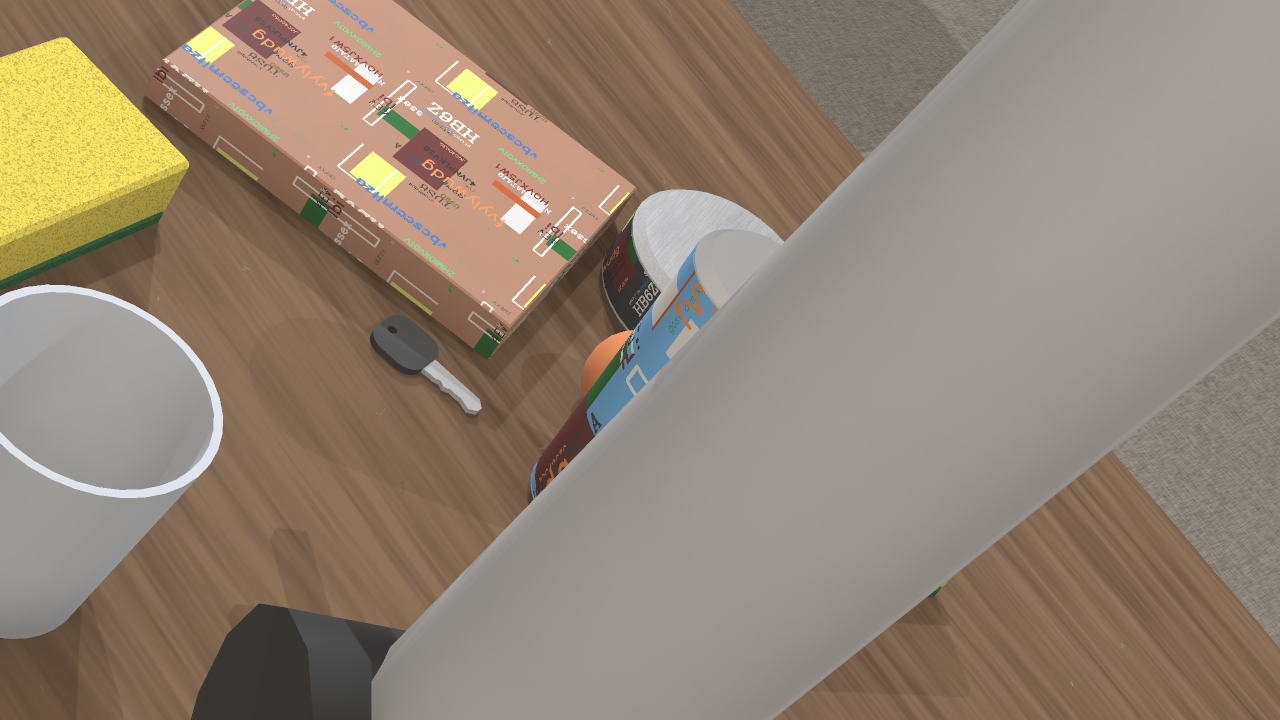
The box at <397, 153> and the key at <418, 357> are 9.5 centimeters apart.
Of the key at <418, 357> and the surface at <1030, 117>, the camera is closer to the surface at <1030, 117>.
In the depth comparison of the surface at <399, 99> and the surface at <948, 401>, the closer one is the surface at <948, 401>.
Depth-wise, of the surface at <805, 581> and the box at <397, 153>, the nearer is the surface at <805, 581>.
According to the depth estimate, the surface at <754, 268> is 91.6 centimeters from the camera.
